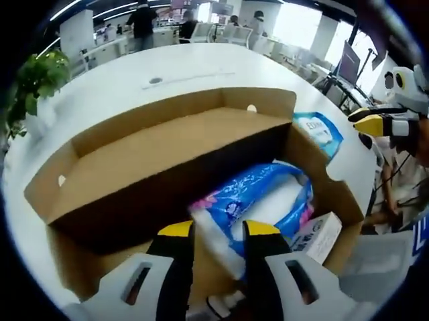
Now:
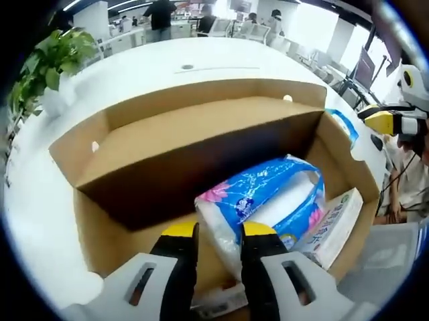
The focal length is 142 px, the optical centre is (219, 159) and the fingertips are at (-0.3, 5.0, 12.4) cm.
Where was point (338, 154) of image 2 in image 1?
[314, 167]
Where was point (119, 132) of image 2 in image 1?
[87, 160]
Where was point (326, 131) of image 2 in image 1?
[298, 143]
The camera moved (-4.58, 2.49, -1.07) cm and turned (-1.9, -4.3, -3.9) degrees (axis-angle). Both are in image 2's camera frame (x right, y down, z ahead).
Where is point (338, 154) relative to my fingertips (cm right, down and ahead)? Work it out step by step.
In image 1: (314, 167)
Lens distortion: too large to triangulate
Estimated depth: about 14.9 cm
Right of the camera: about 16.8 cm
Down from the camera: about -0.7 cm
Offset = (right, down, depth) - fingertips = (16.8, -0.7, 14.9) - (-0.3, 5.0, 12.4) = (17.1, -5.7, 2.5) cm
If I closed now, would that point be between the fingertips? no
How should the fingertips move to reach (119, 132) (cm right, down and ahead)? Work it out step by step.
In image 1: (87, 160)
Lens distortion: too large to triangulate
Estimated depth: about 15.2 cm
Right of the camera: about -13.3 cm
Down from the camera: about -3.5 cm
Offset = (right, down, depth) - fingertips = (-13.3, -3.5, 15.2) - (-0.3, 5.0, 12.4) = (-13.0, -8.5, 2.8) cm
If I closed now, would that point be between the fingertips? no
